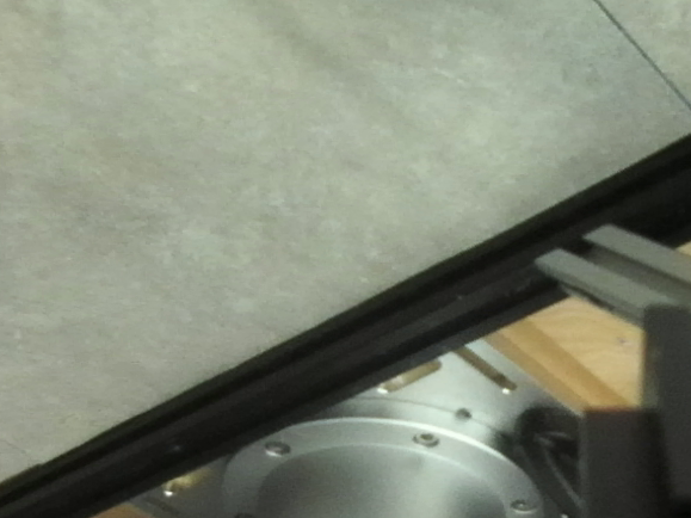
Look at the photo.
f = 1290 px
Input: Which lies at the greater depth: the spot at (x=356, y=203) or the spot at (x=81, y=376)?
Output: The spot at (x=81, y=376).
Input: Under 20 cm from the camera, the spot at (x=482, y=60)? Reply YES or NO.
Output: NO.
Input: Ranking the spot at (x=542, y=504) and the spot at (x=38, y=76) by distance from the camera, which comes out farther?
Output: The spot at (x=38, y=76).
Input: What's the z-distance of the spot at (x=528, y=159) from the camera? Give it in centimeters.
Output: 35.3 cm.
